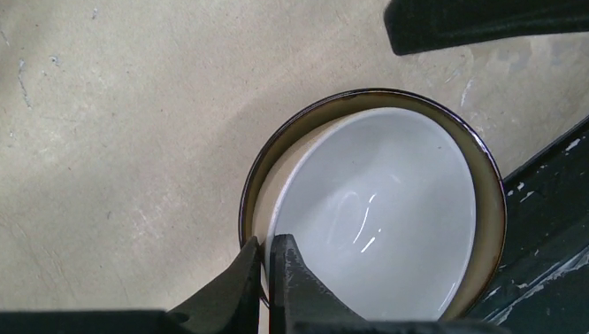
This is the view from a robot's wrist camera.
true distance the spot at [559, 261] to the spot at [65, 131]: 328 millimeters
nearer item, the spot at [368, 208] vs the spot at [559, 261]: the spot at [368, 208]
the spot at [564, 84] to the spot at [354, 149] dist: 170 millimeters
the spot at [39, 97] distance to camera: 232 millimeters
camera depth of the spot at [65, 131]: 234 millimeters
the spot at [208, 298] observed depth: 86 millimeters
